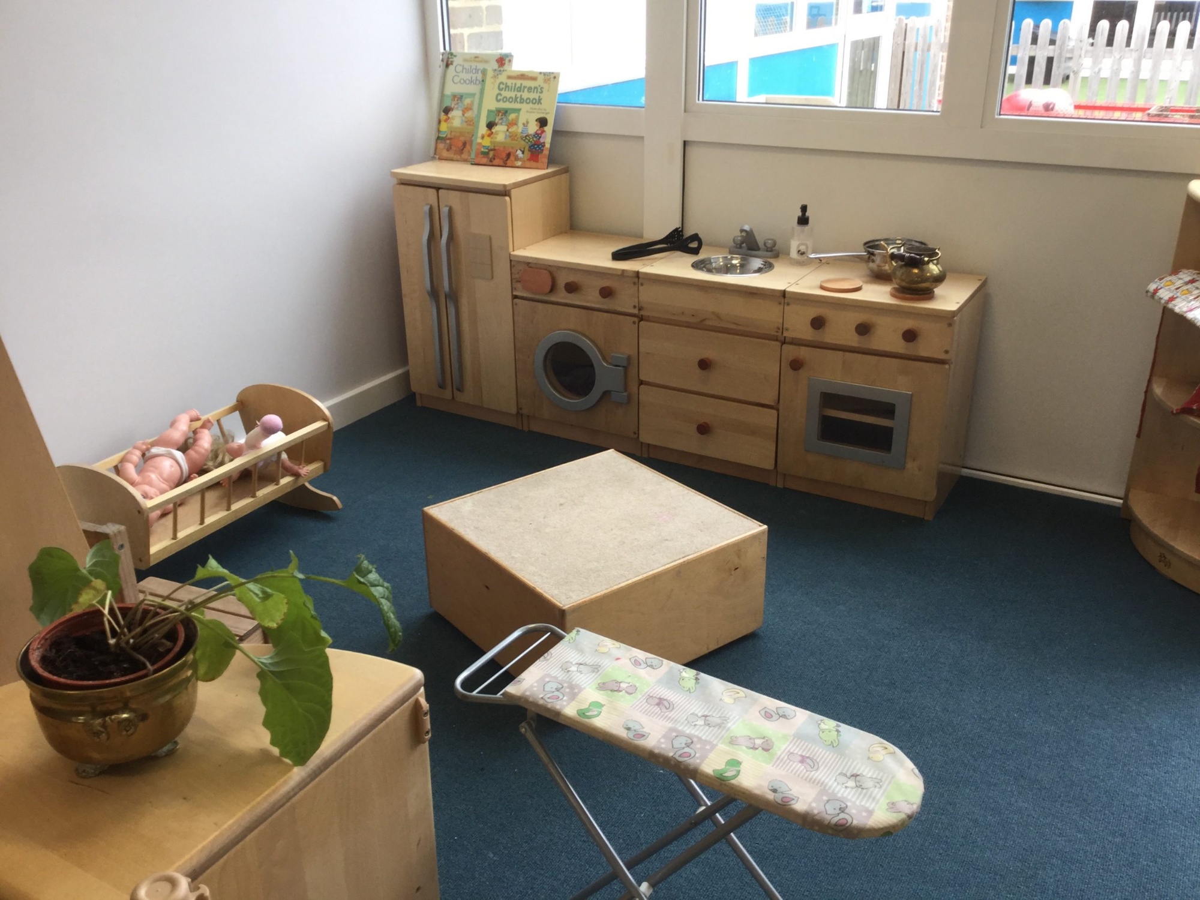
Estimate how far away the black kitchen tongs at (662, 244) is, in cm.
371.1
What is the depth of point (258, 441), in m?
3.107
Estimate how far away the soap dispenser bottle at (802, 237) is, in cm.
354.3
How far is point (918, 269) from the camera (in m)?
3.092
